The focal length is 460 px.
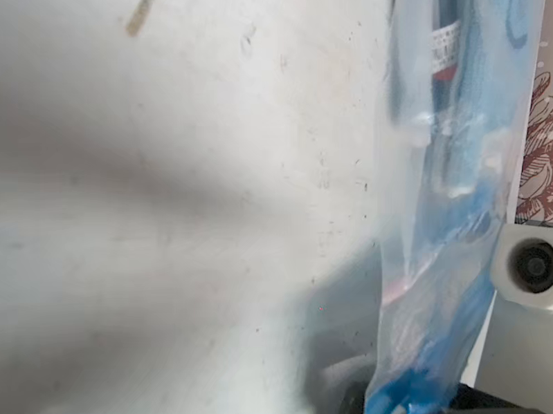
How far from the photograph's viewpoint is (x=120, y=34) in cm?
7.4

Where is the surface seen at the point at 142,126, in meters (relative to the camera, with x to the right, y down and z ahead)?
(-0.022, -0.013, 0.081)

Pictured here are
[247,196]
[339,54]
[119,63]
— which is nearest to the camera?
[119,63]

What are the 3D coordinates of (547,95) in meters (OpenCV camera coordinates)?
(0.428, -0.166, 0.689)

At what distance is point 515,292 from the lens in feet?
0.646

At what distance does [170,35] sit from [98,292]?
0.042 metres

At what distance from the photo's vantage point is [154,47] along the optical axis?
80 millimetres

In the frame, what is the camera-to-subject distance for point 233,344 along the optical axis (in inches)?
4.42

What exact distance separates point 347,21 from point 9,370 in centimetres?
11.1

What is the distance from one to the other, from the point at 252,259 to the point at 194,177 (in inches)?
1.12

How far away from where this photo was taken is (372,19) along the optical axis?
0.479 ft

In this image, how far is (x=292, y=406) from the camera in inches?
5.56

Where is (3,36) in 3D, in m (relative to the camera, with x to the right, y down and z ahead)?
(-0.033, -0.020, 0.062)

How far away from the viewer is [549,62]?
0.690 metres

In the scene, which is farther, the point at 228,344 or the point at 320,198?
the point at 320,198

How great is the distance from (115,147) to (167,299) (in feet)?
0.099

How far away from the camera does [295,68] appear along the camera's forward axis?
11.4cm

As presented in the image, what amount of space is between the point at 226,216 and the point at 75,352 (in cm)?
3.8

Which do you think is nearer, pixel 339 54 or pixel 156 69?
pixel 156 69

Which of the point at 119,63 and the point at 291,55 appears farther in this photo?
the point at 291,55

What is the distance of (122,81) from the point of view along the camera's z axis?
76 millimetres

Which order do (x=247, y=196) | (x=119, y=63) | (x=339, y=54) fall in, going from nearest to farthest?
(x=119, y=63) < (x=247, y=196) < (x=339, y=54)
